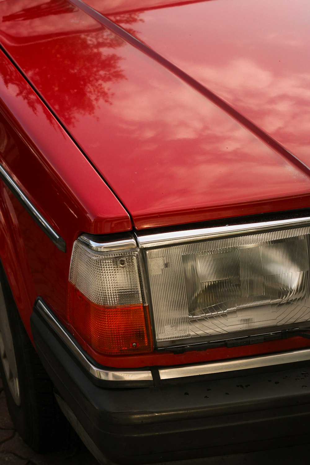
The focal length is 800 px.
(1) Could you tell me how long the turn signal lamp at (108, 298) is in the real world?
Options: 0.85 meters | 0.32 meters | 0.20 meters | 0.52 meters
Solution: 0.20 meters
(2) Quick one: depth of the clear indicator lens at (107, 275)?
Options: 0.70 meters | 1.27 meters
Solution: 1.27 meters
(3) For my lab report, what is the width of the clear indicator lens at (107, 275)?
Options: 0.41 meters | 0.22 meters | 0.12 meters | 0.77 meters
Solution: 0.12 meters
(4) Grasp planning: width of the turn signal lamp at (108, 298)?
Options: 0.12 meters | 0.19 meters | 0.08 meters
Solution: 0.12 meters
